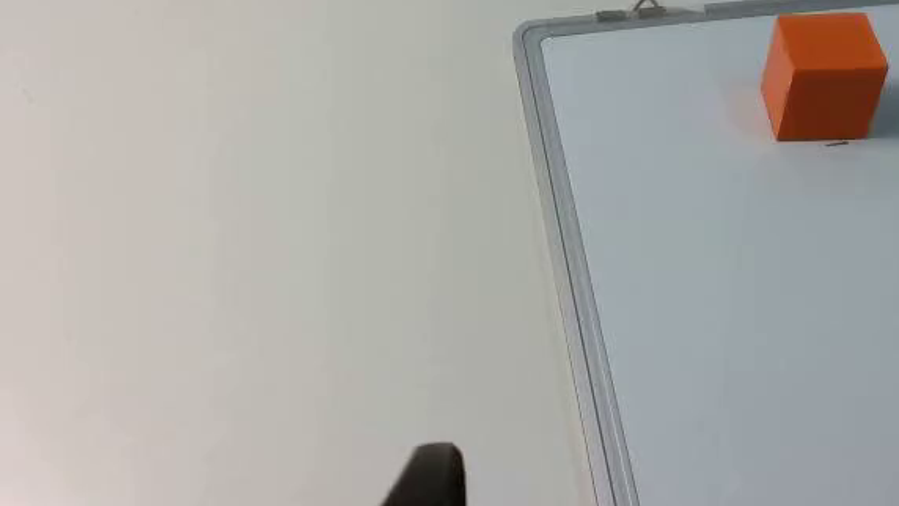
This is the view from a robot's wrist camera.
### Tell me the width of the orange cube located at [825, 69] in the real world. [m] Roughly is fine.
~0.07 m.

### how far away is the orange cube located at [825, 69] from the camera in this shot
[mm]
~503 mm.

